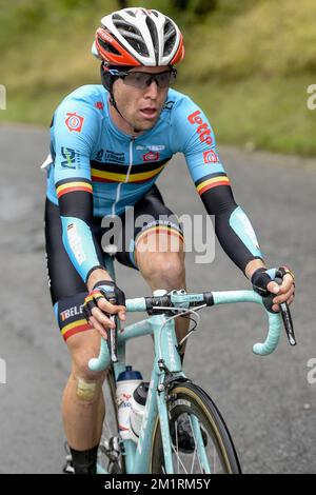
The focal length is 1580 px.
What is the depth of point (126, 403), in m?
7.355
